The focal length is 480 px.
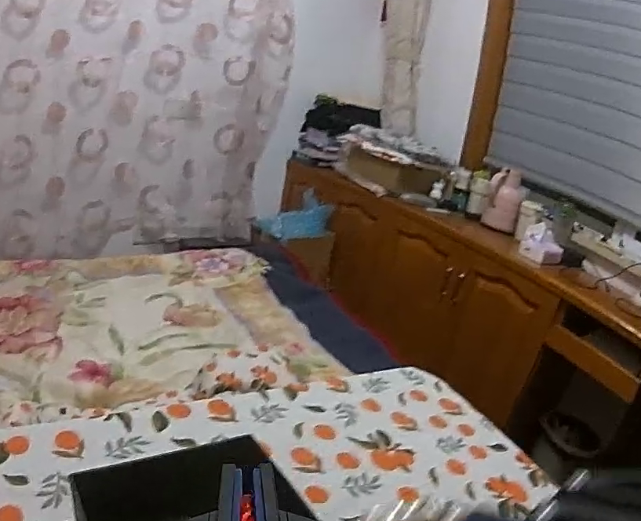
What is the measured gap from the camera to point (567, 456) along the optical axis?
1435 millimetres

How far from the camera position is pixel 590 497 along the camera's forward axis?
14.3 cm

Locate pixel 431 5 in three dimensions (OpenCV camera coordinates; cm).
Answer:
(57.9, -127.6, 211.2)

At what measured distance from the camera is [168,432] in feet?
1.201

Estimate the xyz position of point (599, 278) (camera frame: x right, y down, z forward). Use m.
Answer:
(0.997, 0.012, 1.520)

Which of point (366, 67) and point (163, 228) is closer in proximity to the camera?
point (163, 228)

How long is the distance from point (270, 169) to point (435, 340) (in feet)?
3.938

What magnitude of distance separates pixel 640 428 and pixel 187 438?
77.5cm

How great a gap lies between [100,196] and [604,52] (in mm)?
2172

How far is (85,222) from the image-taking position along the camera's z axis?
6.330ft

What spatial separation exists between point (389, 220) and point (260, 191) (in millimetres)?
785

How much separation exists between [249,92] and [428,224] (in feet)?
3.388

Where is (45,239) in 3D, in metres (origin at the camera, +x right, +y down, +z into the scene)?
(-1.165, -0.133, 1.842)

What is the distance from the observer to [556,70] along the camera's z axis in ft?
5.674

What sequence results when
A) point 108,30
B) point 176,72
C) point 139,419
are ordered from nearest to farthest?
point 139,419 → point 108,30 → point 176,72

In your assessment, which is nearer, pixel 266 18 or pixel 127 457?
pixel 127 457

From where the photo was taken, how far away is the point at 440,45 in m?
2.111

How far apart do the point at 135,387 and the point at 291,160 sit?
1764 mm

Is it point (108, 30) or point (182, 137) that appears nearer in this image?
point (108, 30)

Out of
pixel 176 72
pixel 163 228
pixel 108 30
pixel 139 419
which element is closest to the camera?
pixel 139 419

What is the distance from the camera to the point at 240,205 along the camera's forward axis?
7.592ft

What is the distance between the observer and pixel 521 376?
1409 millimetres

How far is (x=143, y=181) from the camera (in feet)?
6.638
